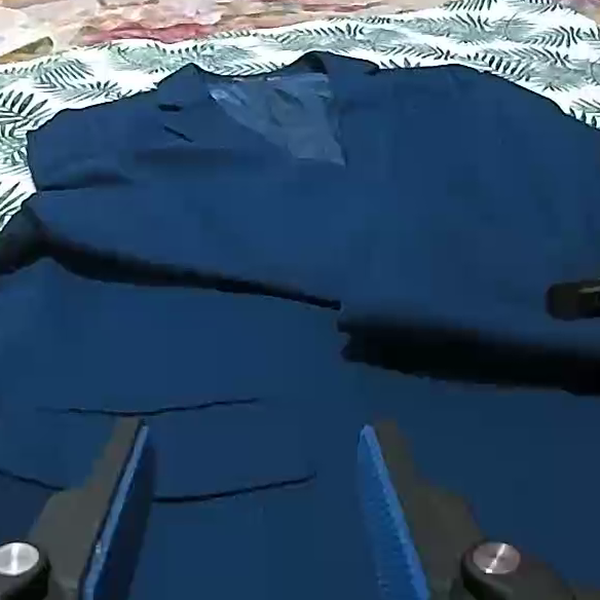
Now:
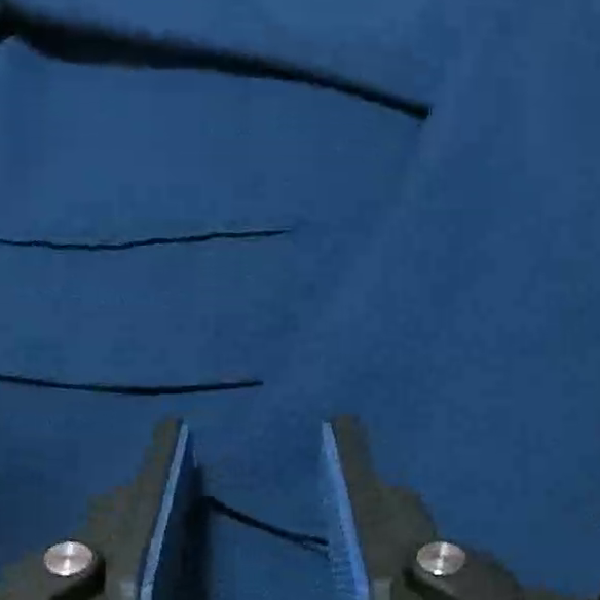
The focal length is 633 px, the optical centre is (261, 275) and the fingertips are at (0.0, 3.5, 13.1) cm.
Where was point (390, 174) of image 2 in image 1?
[341, 362]
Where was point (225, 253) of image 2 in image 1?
[225, 414]
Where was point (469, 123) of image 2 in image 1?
[400, 316]
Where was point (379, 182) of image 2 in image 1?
[332, 365]
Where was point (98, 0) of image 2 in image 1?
[113, 231]
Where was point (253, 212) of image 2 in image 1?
[242, 390]
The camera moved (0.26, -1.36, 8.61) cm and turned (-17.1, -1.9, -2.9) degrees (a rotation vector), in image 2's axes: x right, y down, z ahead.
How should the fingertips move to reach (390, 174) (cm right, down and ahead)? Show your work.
Same point in image 1: (341, 362)
Lens distortion: too large to triangulate
Depth by eye ≈ 18.6 cm
Right of the camera = (x − centre x) × depth ÷ focal length = (390 − 261) × 18.6 ÷ 633 = 3.8 cm
Down from the camera = (y − centre y) × depth ÷ focal length = (174 − 275) × 18.6 ÷ 633 = -3.0 cm
Offset = (right, down, depth) − fingertips = (3.8, -3.0, 18.6) − (0.0, 3.5, 13.1) = (3.8, -6.5, 5.5) cm
If I closed now, would that point be between the fingertips? no
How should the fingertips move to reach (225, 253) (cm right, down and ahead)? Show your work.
Same point in image 1: (225, 414)
Lens distortion: too large to triangulate
Depth by eye ≈ 16.9 cm
Right of the camera = (x − centre x) × depth ÷ focal length = (225 − 261) × 16.9 ÷ 633 = -1.0 cm
Down from the camera = (y − centre y) × depth ÷ focal length = (253 − 275) × 16.9 ÷ 633 = -0.6 cm
Offset = (right, down, depth) − fingertips = (-1.0, -0.6, 16.9) − (0.0, 3.5, 13.1) = (-1.0, -4.1, 3.8) cm
If I closed now, would that point be between the fingertips? no
